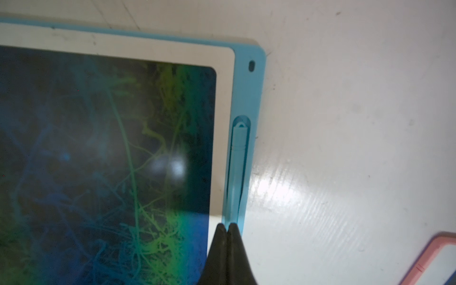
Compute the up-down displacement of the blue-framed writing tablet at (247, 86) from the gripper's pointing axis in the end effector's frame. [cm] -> 7.5 cm up.
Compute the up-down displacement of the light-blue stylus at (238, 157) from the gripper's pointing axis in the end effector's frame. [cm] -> 3.8 cm up.
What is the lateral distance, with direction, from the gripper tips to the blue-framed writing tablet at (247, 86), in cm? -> 1.0 cm to the right.
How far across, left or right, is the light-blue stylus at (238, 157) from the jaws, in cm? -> 0.7 cm to the right.
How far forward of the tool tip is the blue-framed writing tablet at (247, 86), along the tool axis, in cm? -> 2.3 cm.
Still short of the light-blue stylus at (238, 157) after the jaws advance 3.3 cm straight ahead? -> No.
